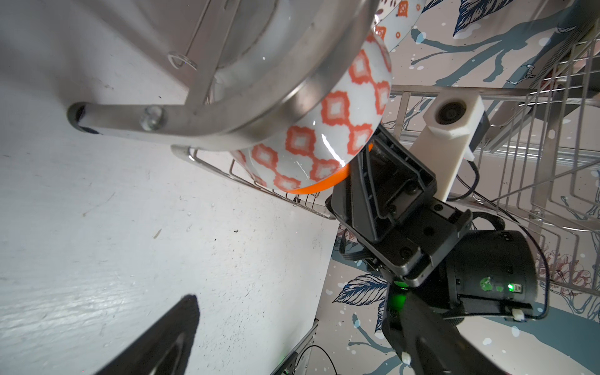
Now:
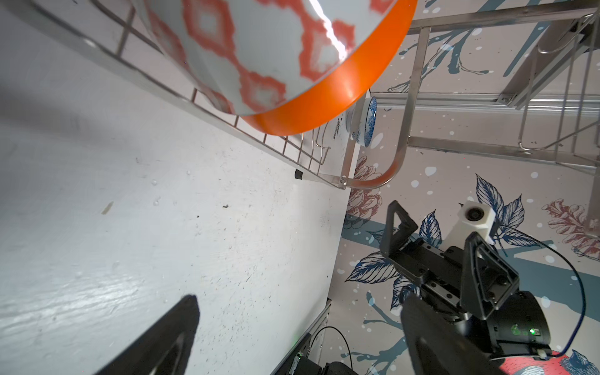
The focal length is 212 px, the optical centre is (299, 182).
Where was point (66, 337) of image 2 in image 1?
[118, 332]
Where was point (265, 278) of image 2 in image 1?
[261, 295]
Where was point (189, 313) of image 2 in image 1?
on the gripper
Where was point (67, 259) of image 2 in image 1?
[128, 271]
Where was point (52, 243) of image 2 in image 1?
[122, 259]
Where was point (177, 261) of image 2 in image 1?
[196, 275]
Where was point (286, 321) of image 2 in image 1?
[275, 337]
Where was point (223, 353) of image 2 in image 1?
[221, 361]
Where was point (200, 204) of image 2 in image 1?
[217, 229]
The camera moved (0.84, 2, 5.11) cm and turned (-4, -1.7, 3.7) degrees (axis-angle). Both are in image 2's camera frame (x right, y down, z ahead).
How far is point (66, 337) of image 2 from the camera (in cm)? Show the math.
Match in image 1: (118, 332)
Lens distortion: small, but non-square pixels can throw off triangulation
Depth by eye ≈ 12.4 cm
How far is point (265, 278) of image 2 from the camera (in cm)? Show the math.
Match in image 1: (261, 295)
Lens distortion: small, but non-square pixels can throw off triangulation
Depth by eye ≈ 32.0 cm
